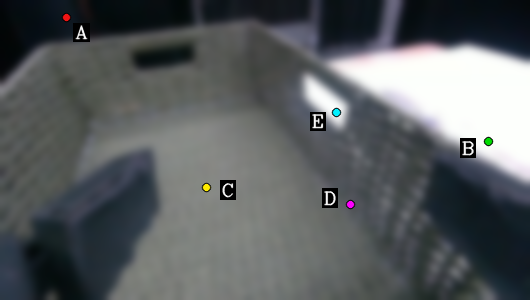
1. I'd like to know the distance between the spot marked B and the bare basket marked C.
Somewhere around 32.7 cm.
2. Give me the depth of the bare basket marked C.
I'd say 28.1 cm.
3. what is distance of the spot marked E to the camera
It's about 40.2 cm away.
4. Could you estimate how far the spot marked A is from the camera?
Roughly 117.8 cm.
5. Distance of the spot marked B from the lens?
Roughly 31.5 cm from the viewpoint.
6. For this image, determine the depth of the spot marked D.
Close to 24.5 cm.
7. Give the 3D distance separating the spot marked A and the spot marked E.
Estimated: 135.7 cm.
